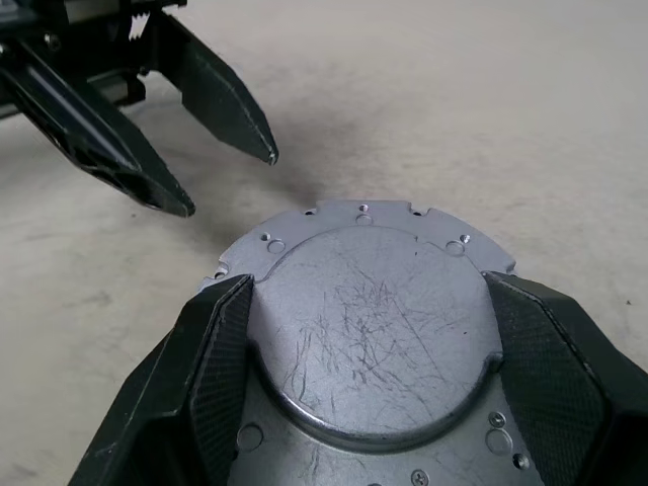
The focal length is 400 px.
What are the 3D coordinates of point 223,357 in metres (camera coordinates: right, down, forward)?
(-0.018, 0.021, 0.074)

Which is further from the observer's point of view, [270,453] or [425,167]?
[425,167]

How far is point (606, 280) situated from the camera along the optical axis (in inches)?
5.34

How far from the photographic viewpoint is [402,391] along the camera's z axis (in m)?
0.08

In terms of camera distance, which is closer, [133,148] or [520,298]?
[520,298]

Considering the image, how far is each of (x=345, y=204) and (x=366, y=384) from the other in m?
0.06

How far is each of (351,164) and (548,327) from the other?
135 mm

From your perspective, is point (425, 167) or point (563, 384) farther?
point (425, 167)

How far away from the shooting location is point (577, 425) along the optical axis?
0.06 metres

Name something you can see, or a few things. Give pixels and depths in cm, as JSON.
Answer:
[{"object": "lid", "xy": [375, 325], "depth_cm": 9.1}]

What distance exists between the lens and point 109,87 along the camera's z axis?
147 millimetres

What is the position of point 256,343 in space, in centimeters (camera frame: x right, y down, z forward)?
(-1.4, 2.3, 9.1)

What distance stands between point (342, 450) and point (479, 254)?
0.06 metres

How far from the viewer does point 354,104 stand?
0.759 ft

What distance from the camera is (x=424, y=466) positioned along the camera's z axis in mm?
75

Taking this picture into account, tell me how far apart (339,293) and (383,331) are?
14mm

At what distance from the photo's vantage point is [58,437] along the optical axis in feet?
0.36

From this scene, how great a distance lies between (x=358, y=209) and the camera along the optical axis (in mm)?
120
